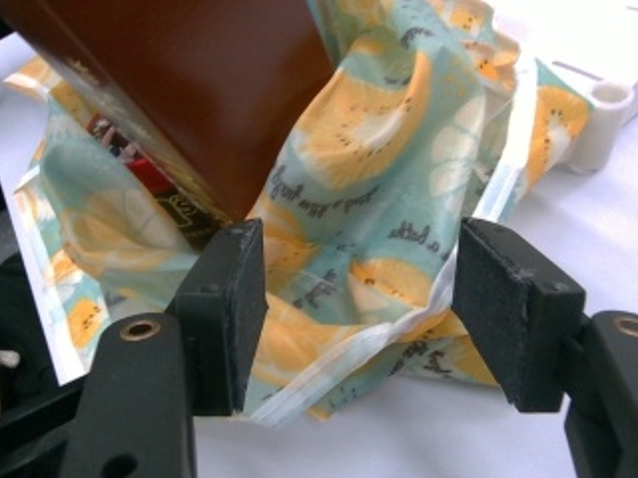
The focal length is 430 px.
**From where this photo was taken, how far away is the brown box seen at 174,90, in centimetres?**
10.5 cm

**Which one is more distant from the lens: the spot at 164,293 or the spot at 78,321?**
the spot at 78,321

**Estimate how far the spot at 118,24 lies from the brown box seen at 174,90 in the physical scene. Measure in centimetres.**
1.8 cm

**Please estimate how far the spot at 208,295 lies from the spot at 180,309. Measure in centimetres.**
0.6 cm

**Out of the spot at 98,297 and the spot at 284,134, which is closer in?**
the spot at 284,134

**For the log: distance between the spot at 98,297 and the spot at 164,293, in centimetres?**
9.3 cm

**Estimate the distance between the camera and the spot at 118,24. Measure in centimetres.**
9.1 cm

